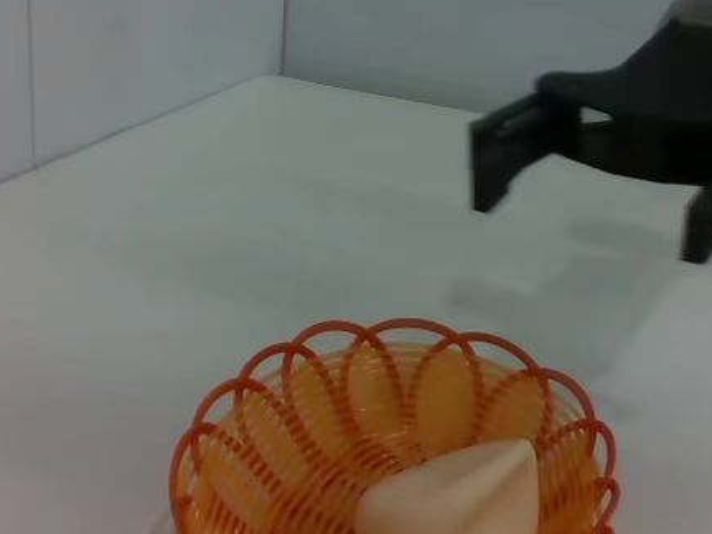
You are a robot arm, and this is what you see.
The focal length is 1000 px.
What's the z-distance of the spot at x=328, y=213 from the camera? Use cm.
The depth is 65.8 centimeters.

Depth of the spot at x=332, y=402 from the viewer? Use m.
I'd say 0.389 meters.

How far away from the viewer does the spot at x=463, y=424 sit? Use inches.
That's 15.8 inches.

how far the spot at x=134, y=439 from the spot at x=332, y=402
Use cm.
Straight line: 8.5 centimeters.

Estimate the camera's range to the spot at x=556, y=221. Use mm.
That's 694 millimeters.

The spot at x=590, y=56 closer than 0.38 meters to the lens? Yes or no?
No

